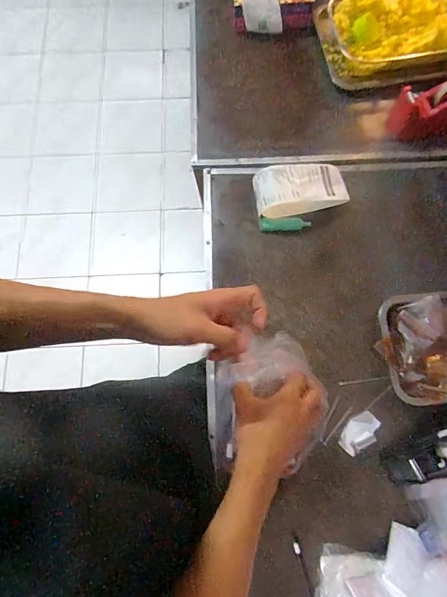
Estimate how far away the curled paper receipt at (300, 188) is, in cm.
73.6
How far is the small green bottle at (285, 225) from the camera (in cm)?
73.8
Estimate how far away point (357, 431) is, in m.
0.635
